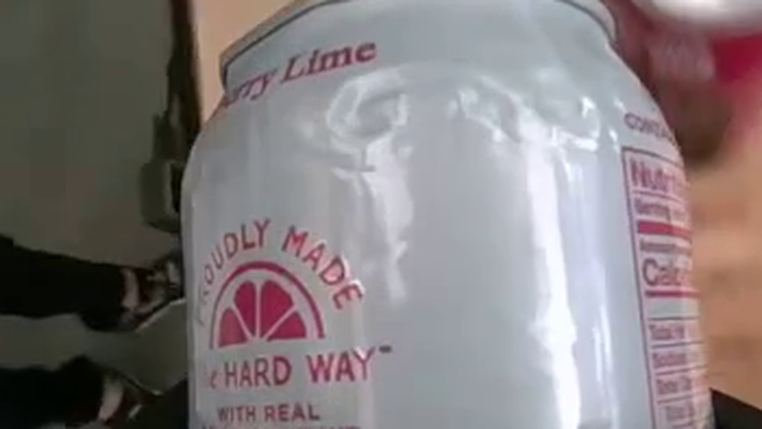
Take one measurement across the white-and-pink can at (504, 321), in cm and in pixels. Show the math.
Actual size ≈ 5.9 cm
Edges: (187, 342), (695, 309)
Apparent size = √((695 - 187)² + (342 - 309)²) = 509 px
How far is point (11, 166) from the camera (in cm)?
177.8
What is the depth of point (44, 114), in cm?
177.3
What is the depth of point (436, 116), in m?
0.07
